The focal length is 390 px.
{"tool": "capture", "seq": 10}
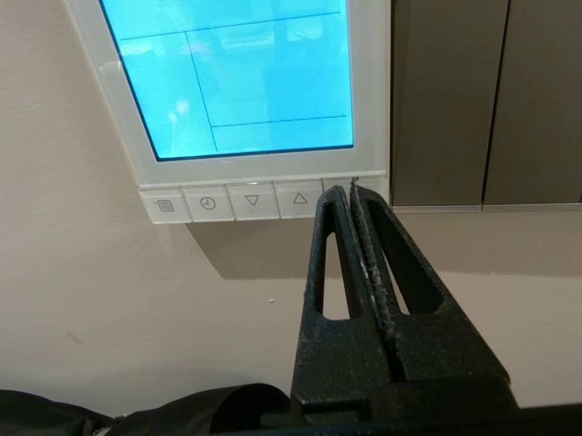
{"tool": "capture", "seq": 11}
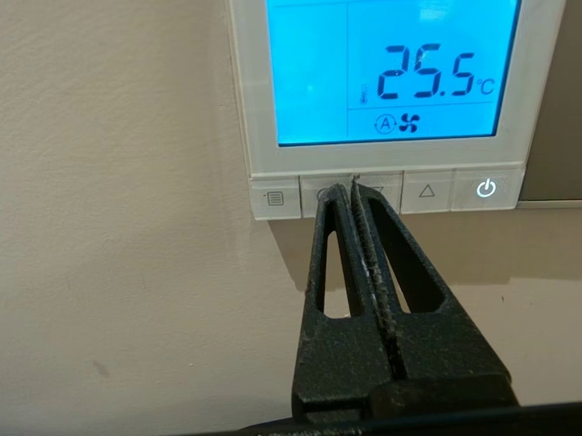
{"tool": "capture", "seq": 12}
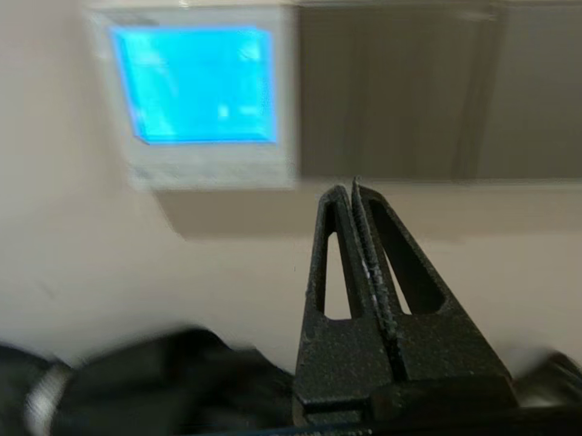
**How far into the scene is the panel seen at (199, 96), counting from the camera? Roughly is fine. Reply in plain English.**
That's 18 centimetres.

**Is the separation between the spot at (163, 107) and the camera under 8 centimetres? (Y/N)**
N

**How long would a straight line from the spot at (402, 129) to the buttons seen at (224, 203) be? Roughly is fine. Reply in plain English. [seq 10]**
The distance is about 6 centimetres.

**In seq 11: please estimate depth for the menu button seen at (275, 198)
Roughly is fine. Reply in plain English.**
It's 12 centimetres away.

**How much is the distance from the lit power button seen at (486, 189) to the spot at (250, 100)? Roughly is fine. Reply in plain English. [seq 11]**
I'd say 7 centimetres.

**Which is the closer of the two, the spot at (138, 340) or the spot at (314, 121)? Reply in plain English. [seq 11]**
The spot at (314, 121) sits closer.

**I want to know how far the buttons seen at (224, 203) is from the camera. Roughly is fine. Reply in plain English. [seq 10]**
About 13 centimetres from the camera.

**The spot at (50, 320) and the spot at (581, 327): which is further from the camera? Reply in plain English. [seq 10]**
The spot at (50, 320) is the more distant one.

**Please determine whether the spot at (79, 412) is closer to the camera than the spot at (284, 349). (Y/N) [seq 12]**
Y

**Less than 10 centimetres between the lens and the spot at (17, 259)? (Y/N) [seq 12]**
N

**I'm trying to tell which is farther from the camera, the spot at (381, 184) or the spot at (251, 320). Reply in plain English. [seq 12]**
The farther one is the spot at (251, 320).

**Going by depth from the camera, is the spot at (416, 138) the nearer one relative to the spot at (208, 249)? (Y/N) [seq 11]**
Y

